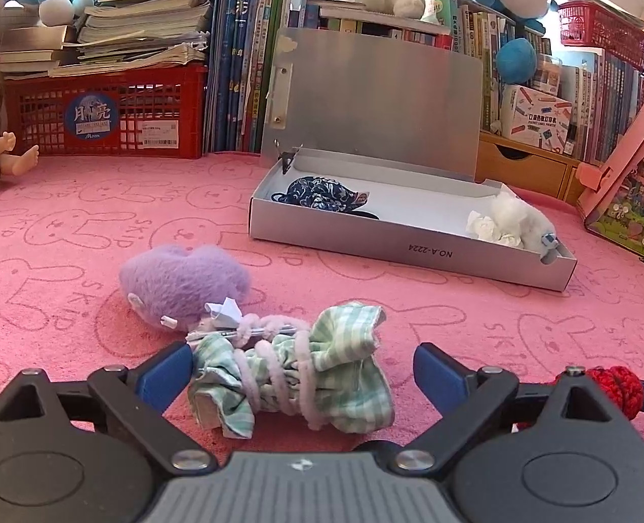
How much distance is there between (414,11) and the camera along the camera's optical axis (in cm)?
47.6

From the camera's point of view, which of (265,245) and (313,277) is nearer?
(313,277)

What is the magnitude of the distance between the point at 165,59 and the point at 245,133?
0.568ft

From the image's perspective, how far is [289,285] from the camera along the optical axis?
257 millimetres

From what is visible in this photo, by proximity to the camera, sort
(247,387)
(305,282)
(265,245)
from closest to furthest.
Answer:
(247,387) < (305,282) < (265,245)

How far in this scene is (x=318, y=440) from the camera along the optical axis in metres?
0.151

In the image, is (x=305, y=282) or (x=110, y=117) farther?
(x=110, y=117)

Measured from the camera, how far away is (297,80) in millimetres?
485

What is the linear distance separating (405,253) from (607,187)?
41.1 centimetres

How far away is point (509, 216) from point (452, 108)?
253 millimetres

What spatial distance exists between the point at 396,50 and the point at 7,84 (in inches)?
24.87

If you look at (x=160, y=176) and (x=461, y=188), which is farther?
(x=461, y=188)

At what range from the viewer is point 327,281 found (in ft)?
0.876

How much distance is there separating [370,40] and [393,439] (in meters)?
0.512

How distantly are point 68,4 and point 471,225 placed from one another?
0.628 meters

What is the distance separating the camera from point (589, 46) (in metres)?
0.492

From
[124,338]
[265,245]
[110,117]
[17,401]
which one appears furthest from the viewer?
[110,117]

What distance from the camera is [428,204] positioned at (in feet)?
1.432

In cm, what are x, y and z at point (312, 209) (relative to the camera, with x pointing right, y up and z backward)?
(-0.7, 4.0, -28.9)

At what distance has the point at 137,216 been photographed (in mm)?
319

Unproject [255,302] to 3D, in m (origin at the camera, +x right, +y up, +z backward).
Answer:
(-0.041, -0.025, -0.235)

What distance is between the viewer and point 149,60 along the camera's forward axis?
37.3 cm

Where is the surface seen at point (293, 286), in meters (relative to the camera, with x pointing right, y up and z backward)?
(-0.019, -0.017, -0.256)
